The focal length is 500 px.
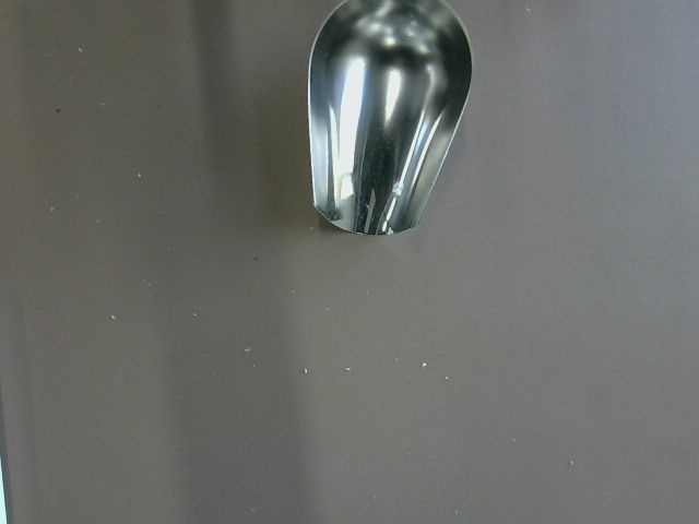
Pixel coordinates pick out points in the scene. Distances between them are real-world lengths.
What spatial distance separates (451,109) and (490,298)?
12.6cm

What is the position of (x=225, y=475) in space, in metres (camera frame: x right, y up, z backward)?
(-0.087, -0.149, -0.349)

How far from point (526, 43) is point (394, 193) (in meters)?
0.13

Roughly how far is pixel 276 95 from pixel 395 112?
8.3 cm

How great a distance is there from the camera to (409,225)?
321 mm

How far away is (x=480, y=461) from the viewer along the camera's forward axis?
0.34 metres

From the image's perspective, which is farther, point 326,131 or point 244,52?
point 244,52

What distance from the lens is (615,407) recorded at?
13.39 inches

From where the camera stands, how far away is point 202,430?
1.141 ft

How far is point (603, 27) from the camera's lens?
0.33m

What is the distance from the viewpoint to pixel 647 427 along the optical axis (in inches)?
13.39

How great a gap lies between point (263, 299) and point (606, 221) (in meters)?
0.23

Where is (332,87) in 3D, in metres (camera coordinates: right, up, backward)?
(-0.011, 0.104, -0.303)

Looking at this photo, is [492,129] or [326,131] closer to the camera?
[326,131]

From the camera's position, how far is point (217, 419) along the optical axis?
13.67 inches

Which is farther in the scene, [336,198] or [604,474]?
[604,474]

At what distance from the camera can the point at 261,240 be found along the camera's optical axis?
340 millimetres

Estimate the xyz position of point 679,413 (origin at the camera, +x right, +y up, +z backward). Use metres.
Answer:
(0.222, -0.103, -0.339)

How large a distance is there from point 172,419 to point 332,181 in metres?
0.20

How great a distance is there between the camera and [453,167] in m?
0.34

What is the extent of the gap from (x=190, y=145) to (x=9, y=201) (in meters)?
0.13
